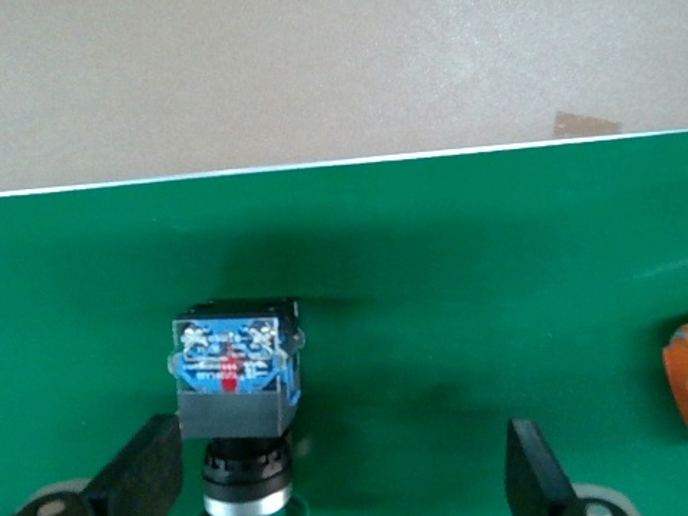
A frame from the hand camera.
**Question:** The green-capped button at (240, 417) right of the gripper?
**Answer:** no

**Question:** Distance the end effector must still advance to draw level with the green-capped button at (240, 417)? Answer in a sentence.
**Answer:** The green-capped button at (240, 417) lies ahead of the gripper tips, along the gripper axis, by 0.6 centimetres.

